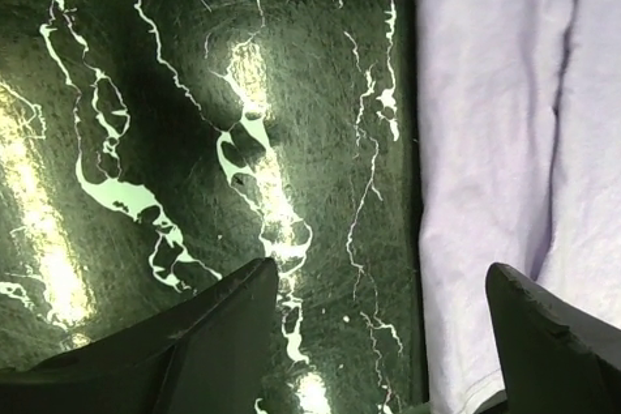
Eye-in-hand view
Query: Figure out the distance from the fingertips to the cloth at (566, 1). Answer in m.
Result: 0.203 metres
